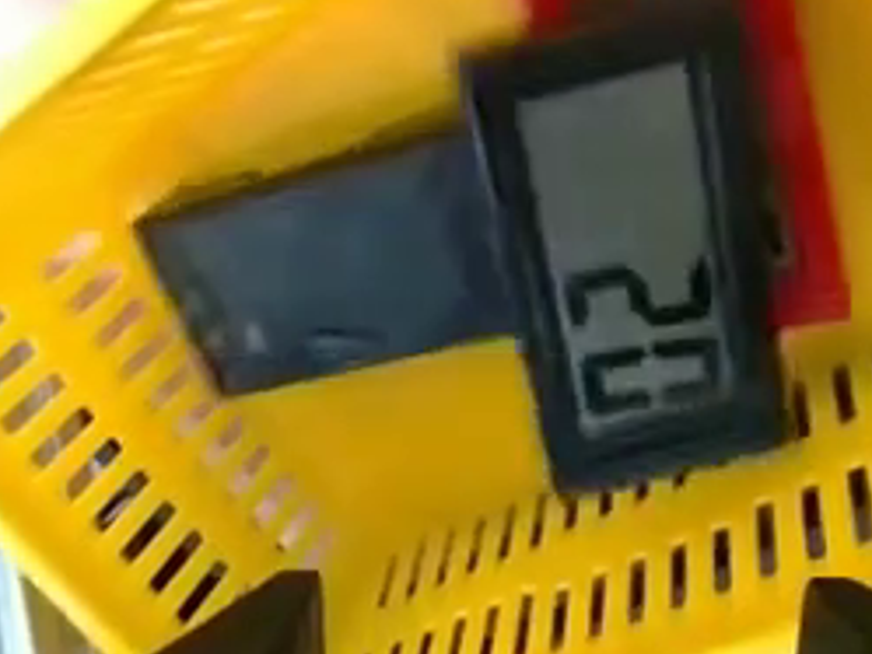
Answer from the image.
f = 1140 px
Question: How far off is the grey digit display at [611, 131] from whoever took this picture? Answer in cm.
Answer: Depth: 14.2 cm.

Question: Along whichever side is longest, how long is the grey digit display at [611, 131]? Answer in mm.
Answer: It's about 47 mm long.

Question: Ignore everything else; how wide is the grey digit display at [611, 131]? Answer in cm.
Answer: About 2.2 cm across.

